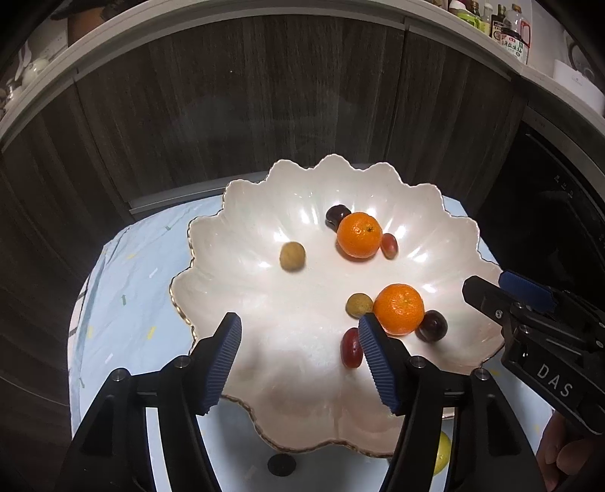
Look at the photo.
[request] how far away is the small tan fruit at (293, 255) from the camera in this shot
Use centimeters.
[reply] about 22.2 cm
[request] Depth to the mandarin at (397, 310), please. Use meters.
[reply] about 0.173 m
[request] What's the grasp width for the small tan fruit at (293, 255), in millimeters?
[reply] about 25 mm
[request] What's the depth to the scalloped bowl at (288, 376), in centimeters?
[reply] about 16.7 cm
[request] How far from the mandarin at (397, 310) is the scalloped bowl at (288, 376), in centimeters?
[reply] about 10.2 cm
